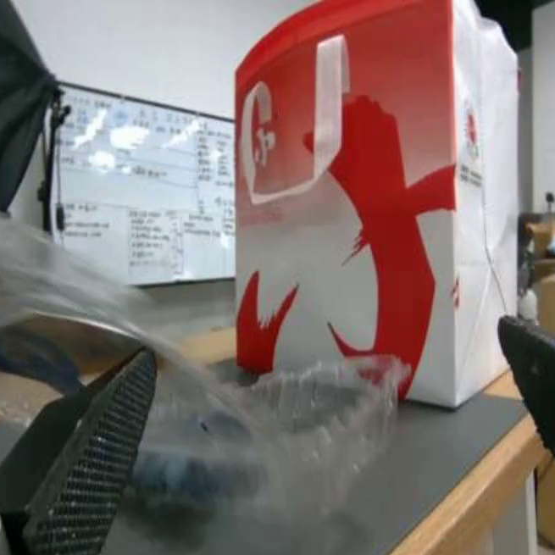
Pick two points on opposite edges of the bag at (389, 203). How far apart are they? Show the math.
Physical size ~ 32.5 cm
Edges: (235, 203), (517, 203)
Apparent size = 517 - 235 = 282 px
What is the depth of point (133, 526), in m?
0.222
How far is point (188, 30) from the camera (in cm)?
289.3
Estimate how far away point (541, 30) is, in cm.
440.5
